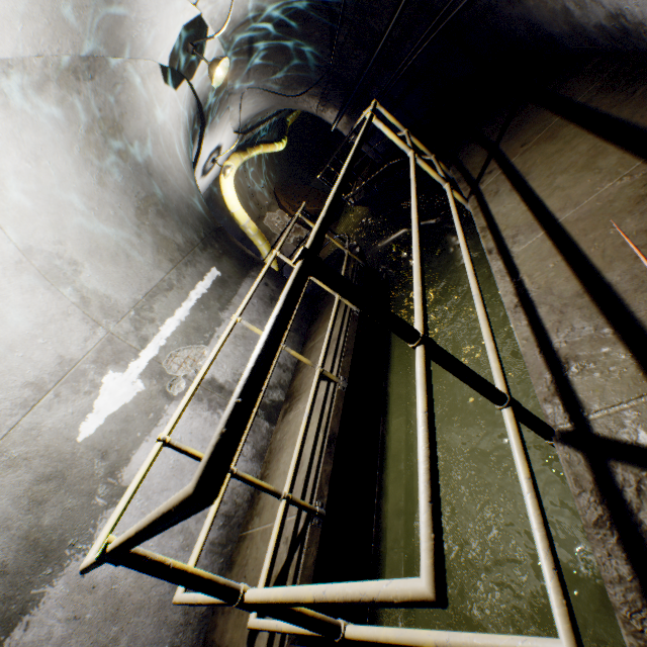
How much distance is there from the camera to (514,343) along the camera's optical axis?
9.92 feet

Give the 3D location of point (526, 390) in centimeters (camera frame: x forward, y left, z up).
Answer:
(265, -166, -55)

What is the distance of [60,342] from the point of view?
3172 millimetres

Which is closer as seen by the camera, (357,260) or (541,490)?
(541,490)

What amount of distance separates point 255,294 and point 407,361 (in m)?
2.73

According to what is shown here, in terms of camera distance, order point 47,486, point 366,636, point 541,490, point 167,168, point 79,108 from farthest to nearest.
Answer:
point 167,168 → point 79,108 → point 47,486 → point 541,490 → point 366,636

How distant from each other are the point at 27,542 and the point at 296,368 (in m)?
3.22

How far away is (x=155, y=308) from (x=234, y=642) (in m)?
3.38

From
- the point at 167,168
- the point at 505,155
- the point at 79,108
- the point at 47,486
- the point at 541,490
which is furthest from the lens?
the point at 167,168

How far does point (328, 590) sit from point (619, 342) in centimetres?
141

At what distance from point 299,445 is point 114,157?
409 centimetres

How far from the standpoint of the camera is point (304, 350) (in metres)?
5.09

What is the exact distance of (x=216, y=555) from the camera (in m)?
3.12

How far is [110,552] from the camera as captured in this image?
98 cm

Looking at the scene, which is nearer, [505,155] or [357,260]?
[505,155]

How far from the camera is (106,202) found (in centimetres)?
388

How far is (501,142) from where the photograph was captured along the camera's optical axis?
327cm

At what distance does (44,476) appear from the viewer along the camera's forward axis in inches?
106

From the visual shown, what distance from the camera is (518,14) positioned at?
3215 mm

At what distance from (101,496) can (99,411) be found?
30.3 inches

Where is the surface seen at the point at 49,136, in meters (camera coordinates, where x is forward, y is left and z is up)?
(3.17, 2.69, 1.83)

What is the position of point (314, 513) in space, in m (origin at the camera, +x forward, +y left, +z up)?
(2.43, 0.06, -1.42)
